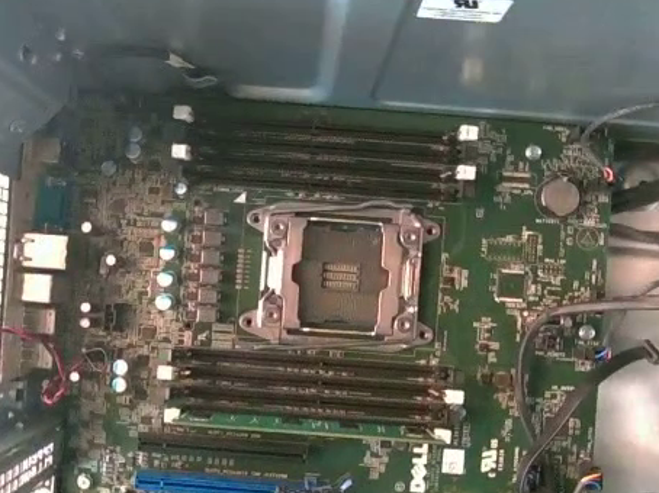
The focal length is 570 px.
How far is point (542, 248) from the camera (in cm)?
30.7
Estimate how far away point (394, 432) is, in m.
0.287
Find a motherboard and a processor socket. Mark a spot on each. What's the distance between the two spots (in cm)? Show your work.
Motherboard: at (308, 284), depth ≈ 30.6 cm
Processor socket: at (340, 266), depth ≈ 30.6 cm
Difference across the image ≈ 2.0 cm
Depth difference = 30.6 - 30.6 = 0.0 cm
Distance = √(difference across the image² + depth difference²) = √(2.0² + 0.0²) = 2.0 cm
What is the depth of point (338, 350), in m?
0.306
